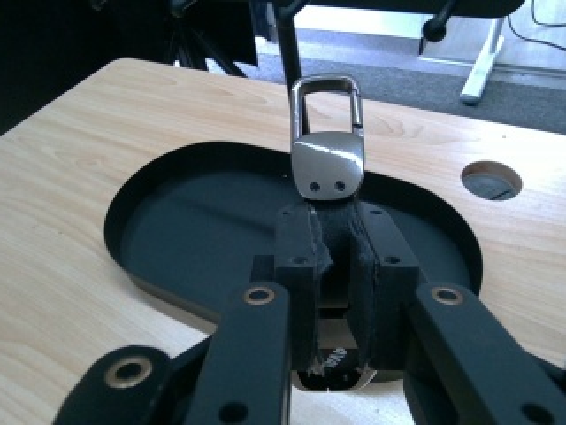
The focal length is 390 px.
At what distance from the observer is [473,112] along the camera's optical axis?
1.39m

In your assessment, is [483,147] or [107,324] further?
[483,147]

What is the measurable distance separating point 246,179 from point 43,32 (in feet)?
3.35

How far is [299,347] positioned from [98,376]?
0.04 m

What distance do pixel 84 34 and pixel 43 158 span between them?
0.90m

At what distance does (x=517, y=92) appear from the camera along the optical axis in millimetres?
1425

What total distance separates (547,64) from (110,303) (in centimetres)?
183.5

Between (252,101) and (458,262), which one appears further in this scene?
(252,101)

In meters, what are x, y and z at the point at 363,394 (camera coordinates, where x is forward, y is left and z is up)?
(0.233, -0.049, -0.111)

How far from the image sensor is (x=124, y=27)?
1.27 meters

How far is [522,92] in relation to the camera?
1.42m

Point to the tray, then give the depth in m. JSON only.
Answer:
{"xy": [188, 231], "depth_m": 0.338}

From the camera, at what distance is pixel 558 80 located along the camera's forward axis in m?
1.44

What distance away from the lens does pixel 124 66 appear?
0.57 m

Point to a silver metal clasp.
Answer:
(328, 160)

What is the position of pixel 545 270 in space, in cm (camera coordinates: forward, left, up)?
(26.7, -18.8, -4.1)

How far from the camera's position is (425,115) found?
40.4 cm

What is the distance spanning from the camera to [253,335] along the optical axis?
0.06 m

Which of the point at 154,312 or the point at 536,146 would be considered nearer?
the point at 154,312
